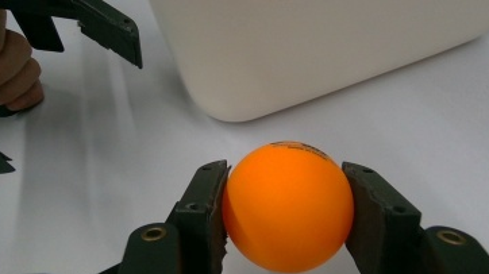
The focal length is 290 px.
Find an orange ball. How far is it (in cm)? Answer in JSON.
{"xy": [288, 209], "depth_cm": 6.5}
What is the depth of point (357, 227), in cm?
7.8
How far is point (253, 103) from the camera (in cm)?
18.0
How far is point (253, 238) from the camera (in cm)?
6.7
